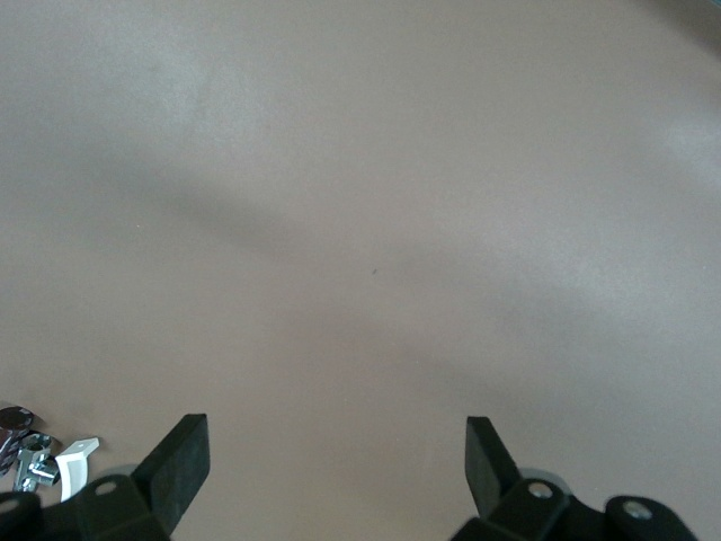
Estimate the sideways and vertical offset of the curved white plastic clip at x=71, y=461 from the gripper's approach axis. left by 25.5 centimetres, down by 12.6 centimetres
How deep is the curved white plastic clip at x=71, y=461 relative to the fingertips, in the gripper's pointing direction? about 21.7 centimetres
